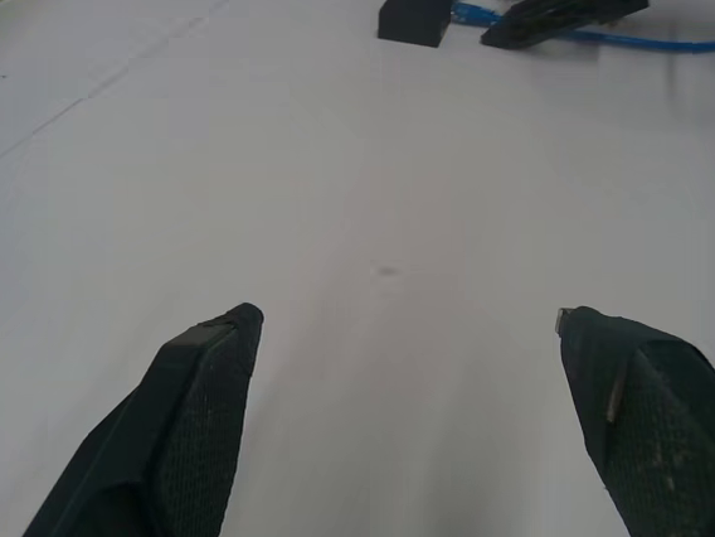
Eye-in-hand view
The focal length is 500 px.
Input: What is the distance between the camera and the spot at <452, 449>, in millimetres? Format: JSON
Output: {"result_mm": 164}
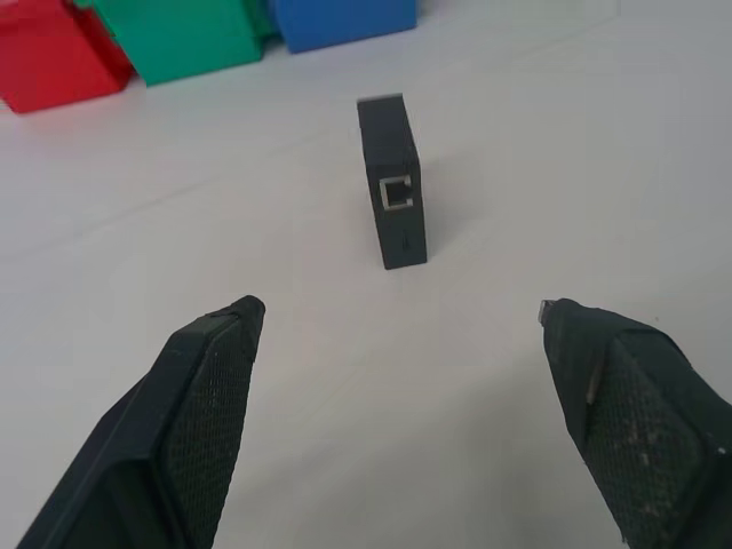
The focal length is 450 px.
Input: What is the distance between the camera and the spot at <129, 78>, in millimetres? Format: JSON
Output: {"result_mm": 442}
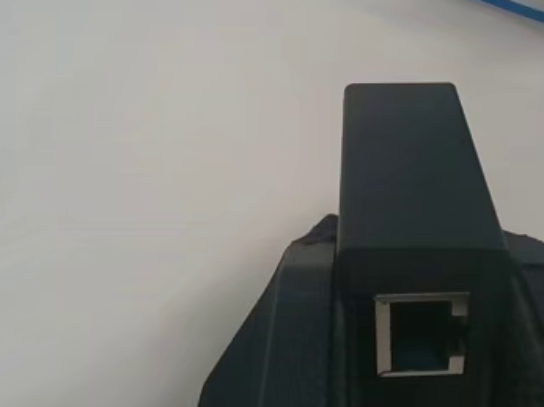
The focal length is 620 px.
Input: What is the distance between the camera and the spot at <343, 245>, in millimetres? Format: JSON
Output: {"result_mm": 71}
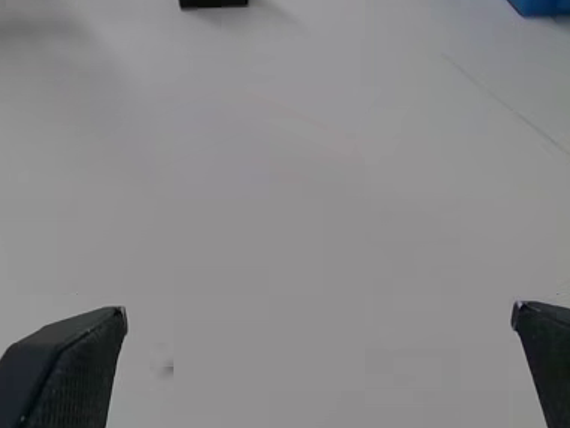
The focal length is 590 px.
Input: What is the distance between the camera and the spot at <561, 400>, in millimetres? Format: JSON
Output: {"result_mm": 87}
